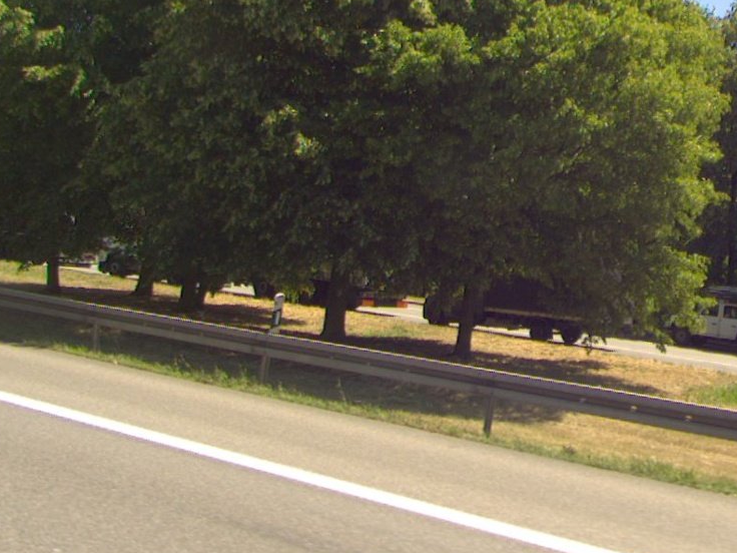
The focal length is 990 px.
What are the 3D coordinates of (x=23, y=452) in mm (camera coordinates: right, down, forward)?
(-2561, 1304, 8207)

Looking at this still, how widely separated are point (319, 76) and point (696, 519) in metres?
14.7

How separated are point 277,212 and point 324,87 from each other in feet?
9.41

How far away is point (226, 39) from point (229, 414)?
1053 cm

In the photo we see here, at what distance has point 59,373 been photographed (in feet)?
45.9

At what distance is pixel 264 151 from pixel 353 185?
2.19m

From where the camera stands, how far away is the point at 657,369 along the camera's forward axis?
24192 mm

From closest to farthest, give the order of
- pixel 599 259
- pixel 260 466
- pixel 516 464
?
pixel 260 466
pixel 516 464
pixel 599 259

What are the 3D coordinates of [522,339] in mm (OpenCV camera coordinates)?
(4723, 1844, 30153)

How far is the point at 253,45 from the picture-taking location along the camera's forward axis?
2089cm

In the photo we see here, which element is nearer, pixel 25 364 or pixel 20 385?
pixel 20 385

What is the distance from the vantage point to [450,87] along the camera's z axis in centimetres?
2059

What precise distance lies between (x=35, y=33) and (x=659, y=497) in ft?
65.5

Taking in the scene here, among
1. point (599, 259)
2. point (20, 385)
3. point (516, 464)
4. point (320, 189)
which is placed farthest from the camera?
point (599, 259)

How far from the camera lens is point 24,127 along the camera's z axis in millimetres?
25372

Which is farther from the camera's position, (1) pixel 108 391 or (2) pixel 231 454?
(1) pixel 108 391

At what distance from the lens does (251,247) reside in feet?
66.5

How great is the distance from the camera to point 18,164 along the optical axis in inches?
1023

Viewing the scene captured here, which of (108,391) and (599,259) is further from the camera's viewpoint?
(599,259)

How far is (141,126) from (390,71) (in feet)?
16.2

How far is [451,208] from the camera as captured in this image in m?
18.6

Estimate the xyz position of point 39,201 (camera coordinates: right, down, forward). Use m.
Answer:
(-7.56, -1.66, 25.69)

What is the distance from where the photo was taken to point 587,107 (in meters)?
18.4
